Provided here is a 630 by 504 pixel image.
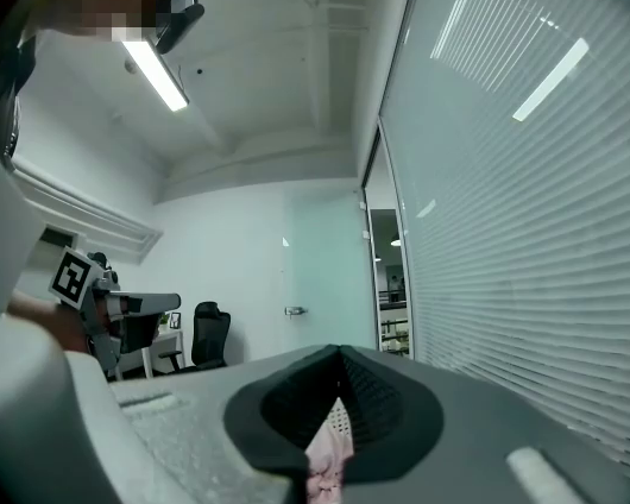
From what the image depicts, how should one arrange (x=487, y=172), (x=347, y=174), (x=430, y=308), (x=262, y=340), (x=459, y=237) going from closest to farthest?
(x=487, y=172) < (x=459, y=237) < (x=430, y=308) < (x=262, y=340) < (x=347, y=174)

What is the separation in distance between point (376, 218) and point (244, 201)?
178.9 cm

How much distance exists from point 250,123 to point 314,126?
949mm

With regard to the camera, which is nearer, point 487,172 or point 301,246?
point 487,172

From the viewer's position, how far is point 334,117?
7.464 feet

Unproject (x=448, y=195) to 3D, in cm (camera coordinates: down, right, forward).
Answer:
(-20.1, 45.5, 50.4)

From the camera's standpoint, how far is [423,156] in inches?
24.73

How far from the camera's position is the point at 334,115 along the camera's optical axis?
2252mm

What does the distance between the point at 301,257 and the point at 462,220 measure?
160.9cm

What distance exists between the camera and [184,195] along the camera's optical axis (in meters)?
2.42

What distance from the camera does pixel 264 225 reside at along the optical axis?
206.7cm

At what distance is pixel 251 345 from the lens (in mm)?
1827

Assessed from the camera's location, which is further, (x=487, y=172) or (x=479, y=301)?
(x=479, y=301)

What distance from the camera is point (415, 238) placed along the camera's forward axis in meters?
0.77

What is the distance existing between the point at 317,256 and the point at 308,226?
354 mm

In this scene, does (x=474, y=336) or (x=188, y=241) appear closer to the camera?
(x=474, y=336)

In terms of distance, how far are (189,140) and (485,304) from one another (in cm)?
369.3

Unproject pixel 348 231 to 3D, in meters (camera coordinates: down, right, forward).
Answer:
(-0.229, 0.366, 1.919)

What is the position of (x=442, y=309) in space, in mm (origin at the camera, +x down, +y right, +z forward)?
(220, 480, 558)

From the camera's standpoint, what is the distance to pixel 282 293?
1.88m

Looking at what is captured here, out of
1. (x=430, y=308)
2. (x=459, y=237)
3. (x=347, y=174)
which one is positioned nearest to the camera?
(x=459, y=237)

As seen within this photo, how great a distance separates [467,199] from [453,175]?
10.9 cm

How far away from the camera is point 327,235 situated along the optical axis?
76.22 inches
